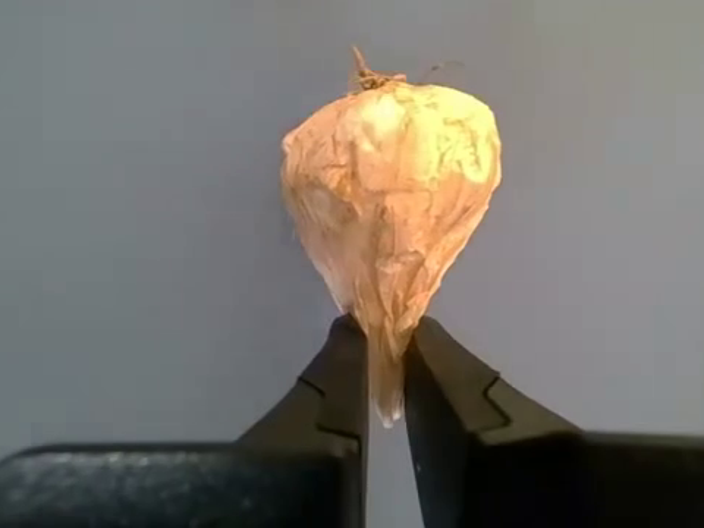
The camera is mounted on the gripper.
(1) Which is closer to where the photo was taken from, the spot at pixel (371,348) or the spot at pixel (487,255)?
Solution: spot at pixel (371,348)
(2) What's the 3D distance the spot at pixel (125,116) to the spot at pixel (192,289) (centimetres)? Just the number.
Solution: 8.5
(3) Tell me the distance between the camera and the spot at pixel (649,387). I need it in centimetres. Just the number.
Solution: 18.8
(4) checking depth order, the spot at pixel (511,195) or the spot at pixel (192,289) nearer the camera?
Solution: spot at pixel (192,289)
(5) The spot at pixel (649,387) from the spot at pixel (511,195), distance (centimetres)? Just the number.
Solution: 9.3
(6) For this image, determine the depth of the spot at pixel (125,116). I need it in centimetres. Just the number.
Solution: 19.4
